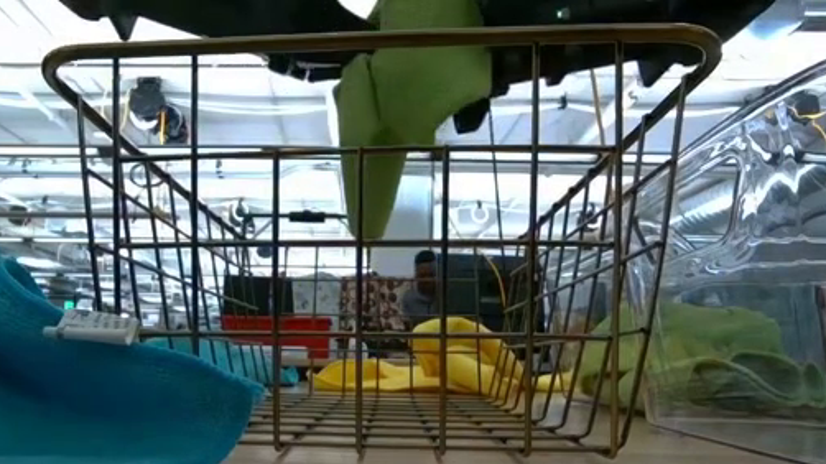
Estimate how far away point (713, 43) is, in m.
0.384
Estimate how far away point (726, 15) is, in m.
0.355
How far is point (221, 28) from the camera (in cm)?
39.6
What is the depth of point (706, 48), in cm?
39.0
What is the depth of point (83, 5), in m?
0.412
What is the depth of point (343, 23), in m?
0.377
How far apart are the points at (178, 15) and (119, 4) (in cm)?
4.1
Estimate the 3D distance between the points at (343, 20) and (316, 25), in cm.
1.9
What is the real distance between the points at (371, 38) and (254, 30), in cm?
9.2
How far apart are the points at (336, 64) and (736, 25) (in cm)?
27.2
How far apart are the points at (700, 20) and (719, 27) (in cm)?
1.4
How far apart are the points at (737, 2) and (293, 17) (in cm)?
29.5
